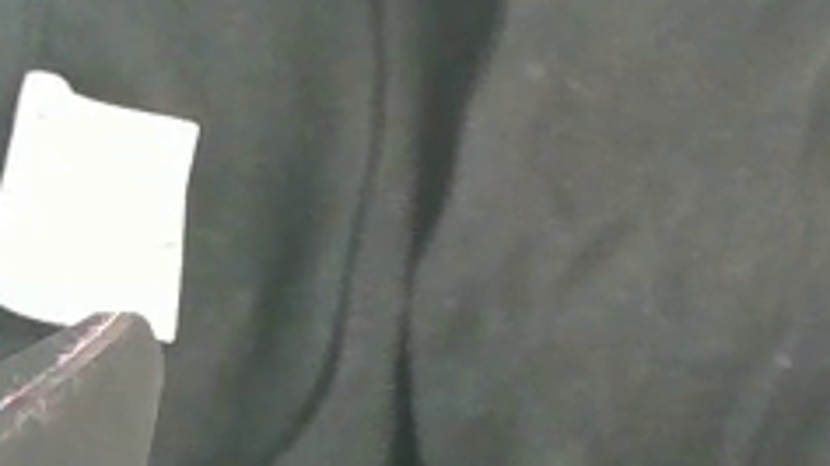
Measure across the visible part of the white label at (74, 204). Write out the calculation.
Actual size ≈ 2.5 cm
Edge pixels: (2, 187), (182, 231)
Apparent size = √((182 - 2)² + (231 - 187)²) = 185 px
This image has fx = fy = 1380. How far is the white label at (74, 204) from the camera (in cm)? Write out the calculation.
Depth = focal length × actual size / apparent size = 1380 × 2.5 / 185 = 18.6 cm
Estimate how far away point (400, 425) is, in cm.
22.0
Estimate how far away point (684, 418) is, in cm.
24.3
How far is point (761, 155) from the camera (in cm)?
24.6
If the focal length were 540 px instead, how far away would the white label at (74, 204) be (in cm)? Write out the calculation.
Depth = focal length × actual size / apparent size = 540 × 2.5 / 185 = 7.3 cm
